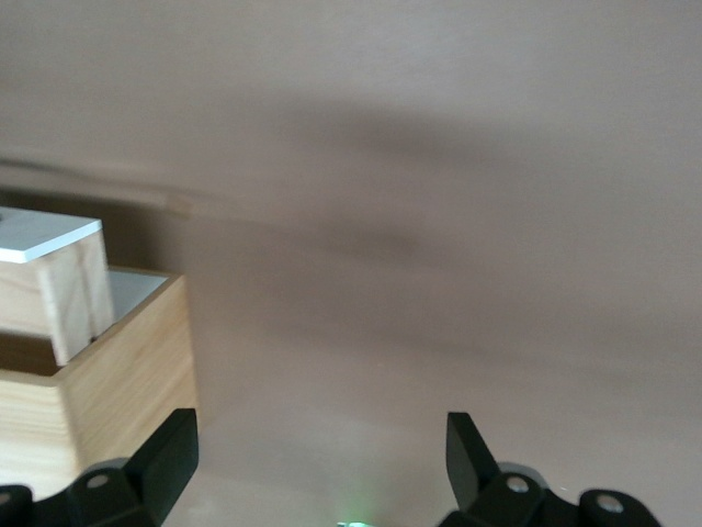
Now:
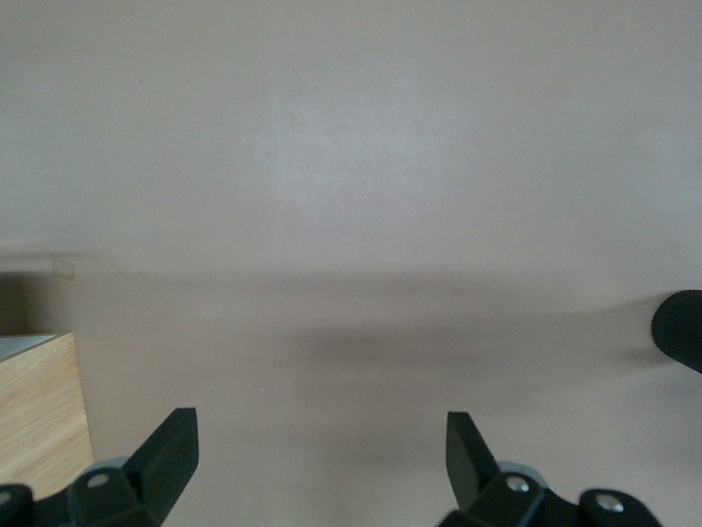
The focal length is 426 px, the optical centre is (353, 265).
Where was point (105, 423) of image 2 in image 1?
[212, 365]
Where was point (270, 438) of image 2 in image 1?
[380, 408]
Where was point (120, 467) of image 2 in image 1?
on the gripper
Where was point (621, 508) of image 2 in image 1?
on the gripper
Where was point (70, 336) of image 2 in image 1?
[181, 280]
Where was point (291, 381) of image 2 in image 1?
[415, 362]
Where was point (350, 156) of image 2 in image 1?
[560, 127]
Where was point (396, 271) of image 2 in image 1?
[570, 274]
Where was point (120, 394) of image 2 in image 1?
[230, 342]
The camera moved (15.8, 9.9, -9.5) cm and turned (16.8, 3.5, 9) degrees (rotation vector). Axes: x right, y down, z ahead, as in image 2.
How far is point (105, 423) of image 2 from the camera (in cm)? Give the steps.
Match in image 1: (212, 365)
Lens distortion: small
Without the rotation = (212, 365) rotated by (-16.8, -3.5, -9) degrees = (192, 543)
Disparity in y = 543 − 423 = 120 px
Pixels from centre = 543 − 265 = 278 px
Depth = (focal length × move down − pixels from centre × move ahead) ÷ disparity = (426 × 9.9 − 278 × (-9.5)) ÷ 120 = (4217.4 − (-2641)) ÷ 120 = 6858.4 ÷ 120 = 57.2 cm
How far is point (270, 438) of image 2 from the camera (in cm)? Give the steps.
Match in image 1: (380, 408)
Lens distortion: small
Without the rotation = (380, 408) rotated by (-16.8, -3.5, -9) degrees = (392, 560)
Disparity in x = 392 − 270 = 122 px
Pixels from centre = 392 − 353 = 39 px
Depth = (focal length × move right − pixels from centre × move ahead) ÷ disparity = (426 × 15.8 − 39 × (-9.5)) ÷ 122 = (6730.8 − (-370.5)) ÷ 122 = 7101.3 ÷ 122 = 58.2 cm
